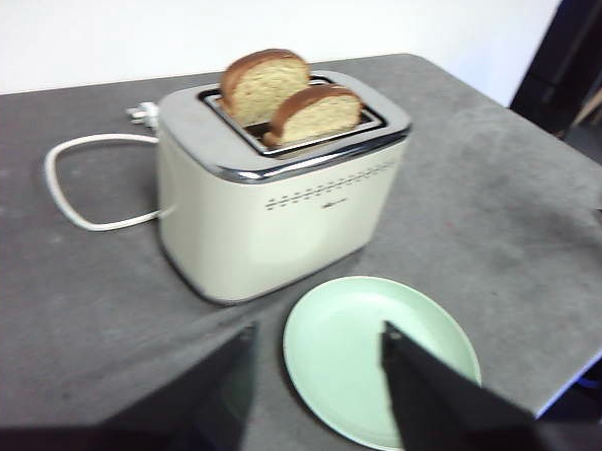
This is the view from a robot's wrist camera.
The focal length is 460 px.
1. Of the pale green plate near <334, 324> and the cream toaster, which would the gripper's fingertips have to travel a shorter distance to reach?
cream toaster
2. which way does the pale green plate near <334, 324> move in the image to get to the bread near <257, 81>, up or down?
up
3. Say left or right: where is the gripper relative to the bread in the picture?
right
